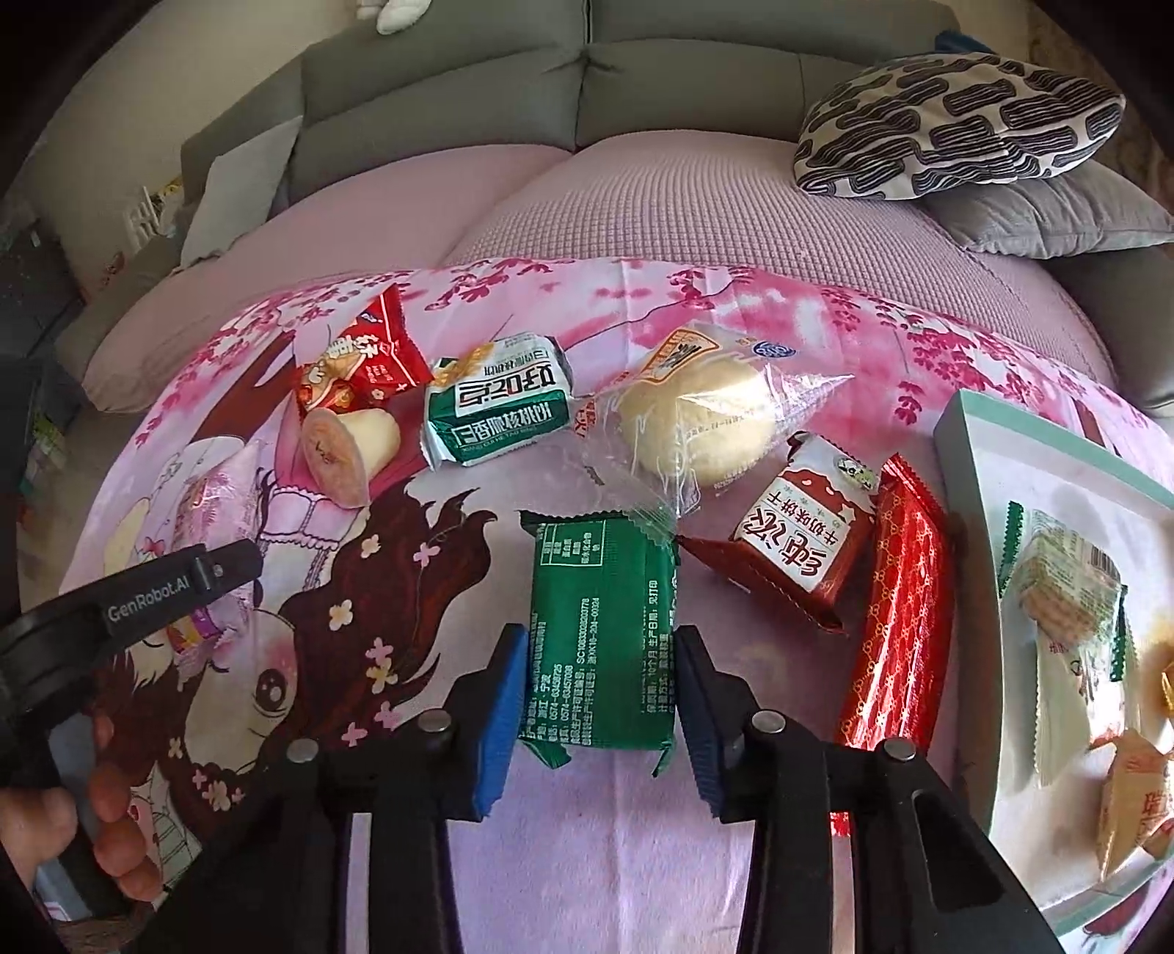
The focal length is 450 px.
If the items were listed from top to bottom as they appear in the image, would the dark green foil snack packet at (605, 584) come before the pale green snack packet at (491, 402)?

no

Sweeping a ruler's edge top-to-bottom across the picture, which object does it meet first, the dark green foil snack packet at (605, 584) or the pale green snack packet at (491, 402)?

the pale green snack packet

